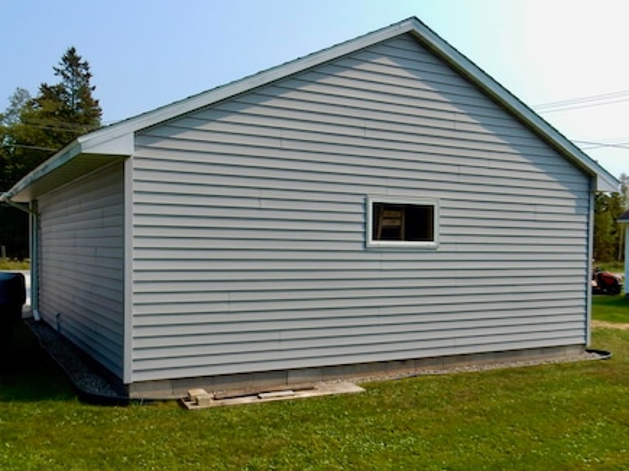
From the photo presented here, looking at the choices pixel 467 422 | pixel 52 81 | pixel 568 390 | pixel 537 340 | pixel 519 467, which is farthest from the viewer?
pixel 52 81

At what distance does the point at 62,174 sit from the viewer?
771 cm

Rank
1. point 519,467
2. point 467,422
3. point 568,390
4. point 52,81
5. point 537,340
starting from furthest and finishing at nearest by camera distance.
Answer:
point 52,81 → point 537,340 → point 568,390 → point 467,422 → point 519,467

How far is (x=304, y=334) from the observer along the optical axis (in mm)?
6867

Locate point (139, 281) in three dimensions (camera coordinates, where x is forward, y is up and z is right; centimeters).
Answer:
(592, -47, -179)

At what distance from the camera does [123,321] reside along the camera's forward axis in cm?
589

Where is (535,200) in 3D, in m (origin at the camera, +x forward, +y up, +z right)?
(8.68, 0.52, 3.32)

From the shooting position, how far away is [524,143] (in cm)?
856

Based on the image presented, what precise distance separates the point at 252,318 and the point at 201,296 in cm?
65

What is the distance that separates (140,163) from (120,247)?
900 mm

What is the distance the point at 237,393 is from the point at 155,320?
1224 mm

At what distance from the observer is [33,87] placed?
50754 mm

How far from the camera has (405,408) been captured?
5892mm

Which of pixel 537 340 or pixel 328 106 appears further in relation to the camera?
pixel 537 340

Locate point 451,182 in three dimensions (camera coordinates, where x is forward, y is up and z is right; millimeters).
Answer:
(7955, 717, 1883)

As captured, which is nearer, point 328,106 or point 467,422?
point 467,422

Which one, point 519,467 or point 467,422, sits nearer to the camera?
point 519,467

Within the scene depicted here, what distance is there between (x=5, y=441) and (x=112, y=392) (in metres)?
1.52

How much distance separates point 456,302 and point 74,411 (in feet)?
16.4

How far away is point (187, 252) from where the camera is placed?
6184 millimetres

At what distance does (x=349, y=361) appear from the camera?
7.15m

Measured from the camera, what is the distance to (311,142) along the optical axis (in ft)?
22.8

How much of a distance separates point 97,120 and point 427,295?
1801 inches
